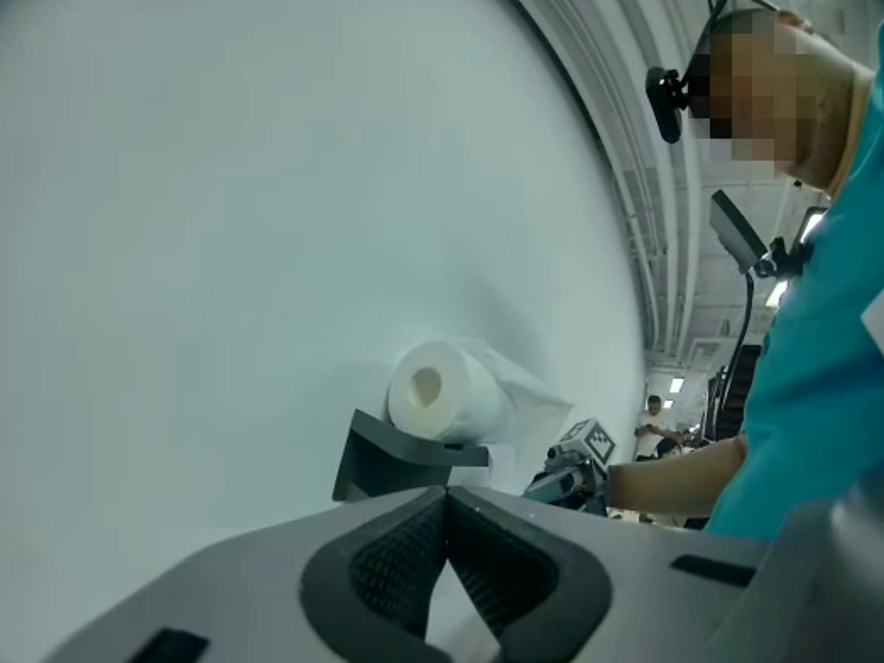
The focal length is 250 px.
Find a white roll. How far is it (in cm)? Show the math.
Location: (445, 396)
Edges: (447, 342), (447, 440)
Span in the image = 440 - 342 = 98 px
Real span ≈ 8.6 cm
Depth = focal length × real span / span in the image = 250 × 8.6 / 98 = 21.9 cm
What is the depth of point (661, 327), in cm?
265.2
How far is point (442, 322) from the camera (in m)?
0.320
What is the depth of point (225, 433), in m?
0.159
